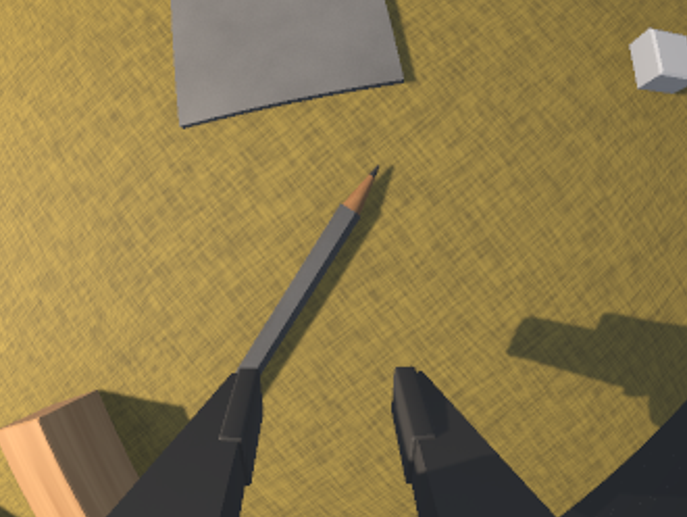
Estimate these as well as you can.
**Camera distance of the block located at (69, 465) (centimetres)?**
15.7cm

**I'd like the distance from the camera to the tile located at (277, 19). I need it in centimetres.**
18.5cm

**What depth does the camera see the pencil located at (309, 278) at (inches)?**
7.2in

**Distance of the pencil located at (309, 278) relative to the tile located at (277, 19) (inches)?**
4.7in

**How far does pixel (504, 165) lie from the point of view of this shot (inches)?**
7.3in

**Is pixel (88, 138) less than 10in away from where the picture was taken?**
yes

